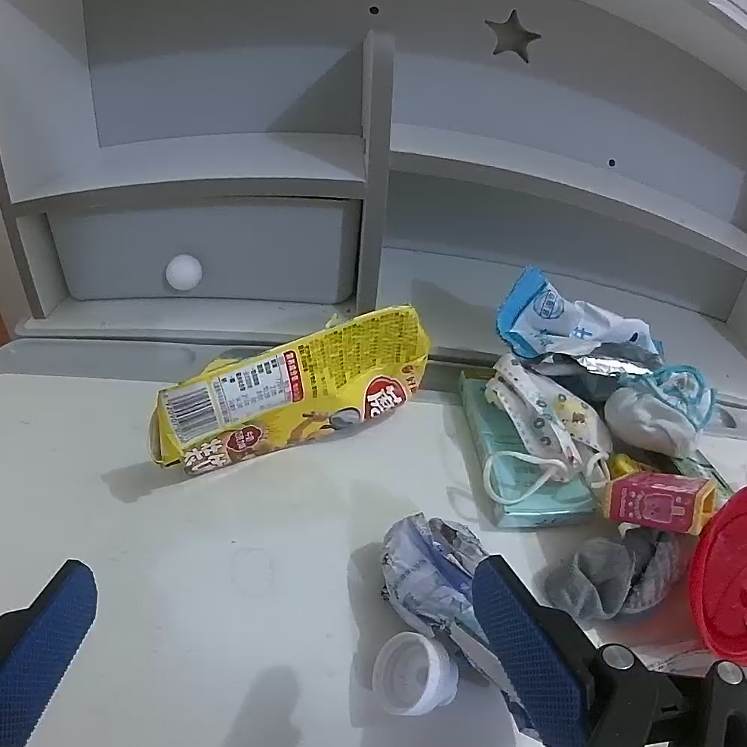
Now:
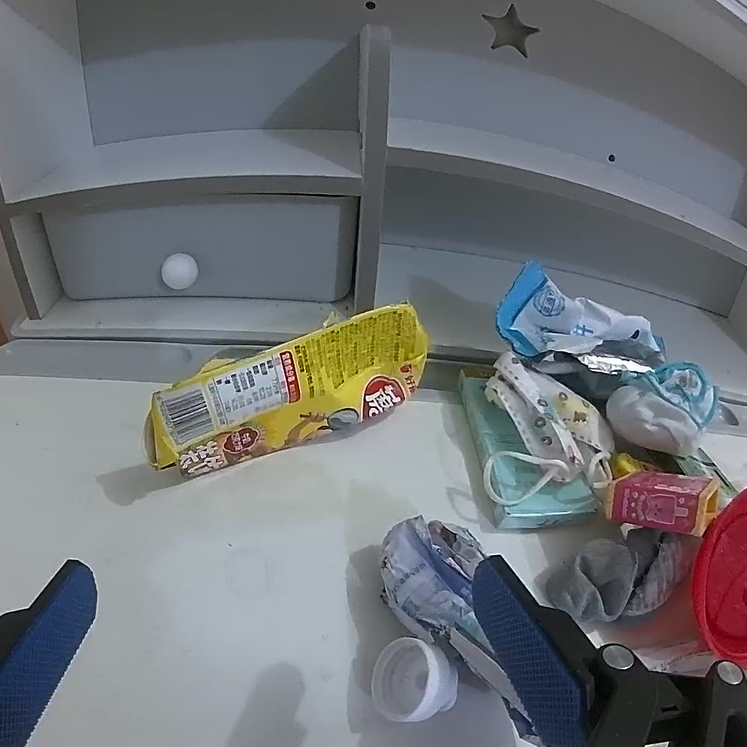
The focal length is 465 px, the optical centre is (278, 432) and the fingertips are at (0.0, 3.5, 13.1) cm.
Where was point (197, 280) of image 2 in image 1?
[201, 281]
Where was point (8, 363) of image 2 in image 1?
[12, 362]
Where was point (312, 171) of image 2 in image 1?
[315, 175]
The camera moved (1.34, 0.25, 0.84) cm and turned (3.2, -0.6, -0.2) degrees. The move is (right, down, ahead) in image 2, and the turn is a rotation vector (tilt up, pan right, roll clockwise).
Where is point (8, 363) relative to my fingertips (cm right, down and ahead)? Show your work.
Match in image 1: (12, 362)
Lens distortion: too large to triangulate
Depth ≈ 29.2 cm
Right of the camera ≈ -19.4 cm
Down from the camera ≈ -4.9 cm
From the fingertips = (right, down, depth) - fingertips = (-19.4, -4.9, 29.2) - (0.0, 3.5, 13.1) = (-19.4, -8.4, 16.1) cm
Between the fingers? no
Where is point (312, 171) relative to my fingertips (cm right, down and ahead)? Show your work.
Match in image 1: (315, 175)
Lens distortion: too large to triangulate
Depth ≈ 23.7 cm
Right of the camera ≈ 1.9 cm
Down from the camera ≈ -15.0 cm
From the fingertips = (right, down, depth) - fingertips = (1.9, -15.0, 23.7) - (0.0, 3.5, 13.1) = (1.9, -18.5, 10.6) cm
Between the fingers? no
